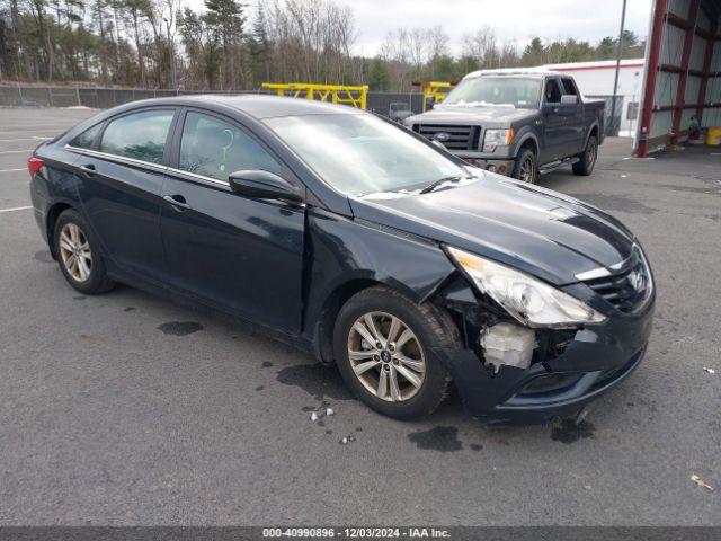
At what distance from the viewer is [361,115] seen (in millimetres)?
4324

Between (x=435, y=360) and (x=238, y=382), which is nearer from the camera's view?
(x=435, y=360)

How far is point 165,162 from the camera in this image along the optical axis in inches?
155

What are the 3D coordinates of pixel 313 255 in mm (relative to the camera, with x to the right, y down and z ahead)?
(-252, -82, 3154)

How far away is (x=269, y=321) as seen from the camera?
3455 millimetres

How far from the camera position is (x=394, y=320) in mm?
2902

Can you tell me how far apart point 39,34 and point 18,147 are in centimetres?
6416

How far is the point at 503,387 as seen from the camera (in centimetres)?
266

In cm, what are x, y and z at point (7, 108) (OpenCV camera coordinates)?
(-2494, -1142, 4125)

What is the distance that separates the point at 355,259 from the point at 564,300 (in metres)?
1.02

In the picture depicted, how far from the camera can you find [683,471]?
266 centimetres

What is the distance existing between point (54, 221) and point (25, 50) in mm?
76875

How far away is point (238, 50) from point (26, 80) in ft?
79.7

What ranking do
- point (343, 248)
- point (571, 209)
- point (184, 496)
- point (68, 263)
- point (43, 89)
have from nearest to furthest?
1. point (184, 496)
2. point (343, 248)
3. point (571, 209)
4. point (68, 263)
5. point (43, 89)

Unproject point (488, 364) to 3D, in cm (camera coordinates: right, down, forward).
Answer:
(59, 43, 268)

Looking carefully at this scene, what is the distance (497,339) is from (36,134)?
2206 centimetres

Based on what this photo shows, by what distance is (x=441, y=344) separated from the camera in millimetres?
2725

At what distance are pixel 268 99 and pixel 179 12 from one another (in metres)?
74.8

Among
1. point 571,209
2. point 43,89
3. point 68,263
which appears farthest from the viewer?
point 43,89

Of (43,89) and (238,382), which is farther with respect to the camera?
(43,89)

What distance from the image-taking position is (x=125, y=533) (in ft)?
7.44

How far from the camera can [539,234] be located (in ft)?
9.82

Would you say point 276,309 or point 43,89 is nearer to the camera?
point 276,309
